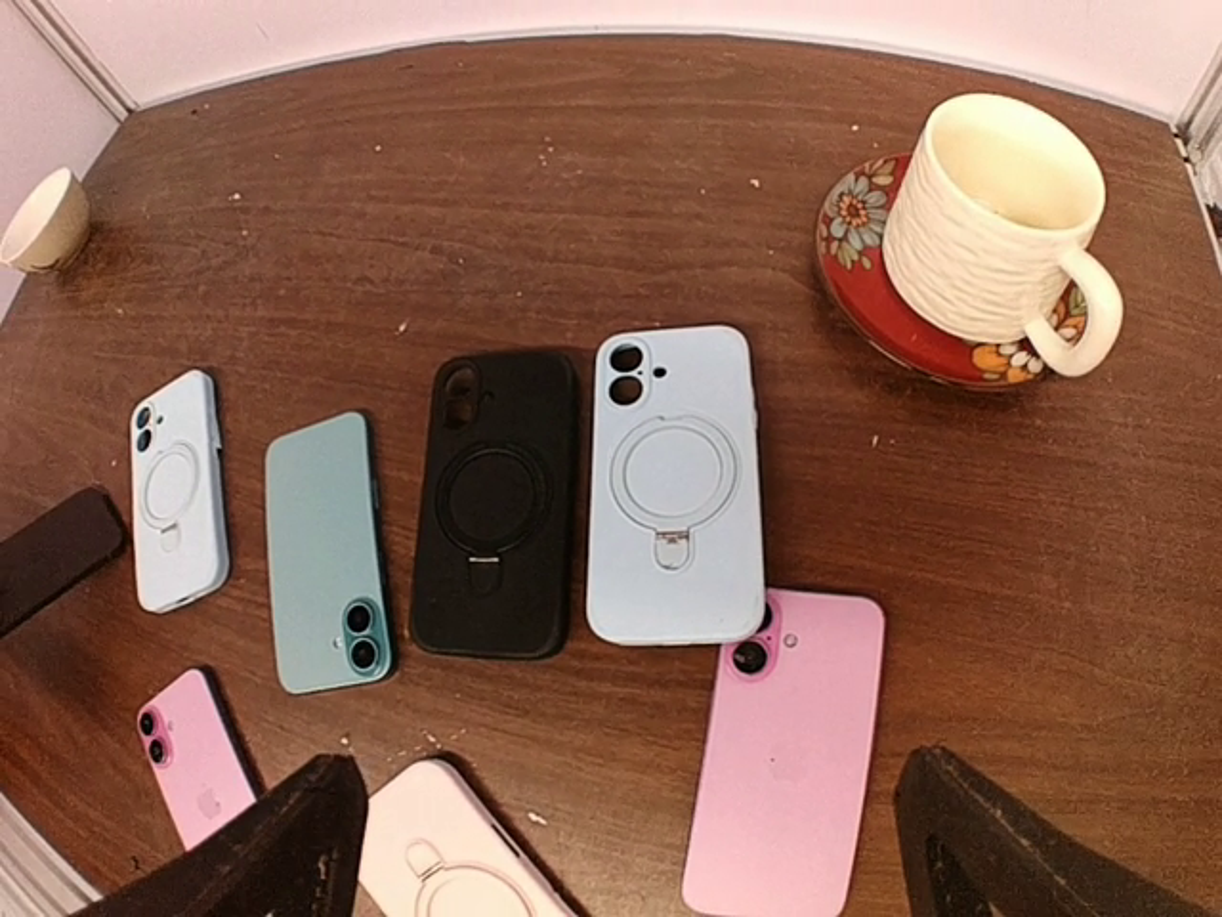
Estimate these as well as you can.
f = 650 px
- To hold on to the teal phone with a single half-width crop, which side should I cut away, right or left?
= right
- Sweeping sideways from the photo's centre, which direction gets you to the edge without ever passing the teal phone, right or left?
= right
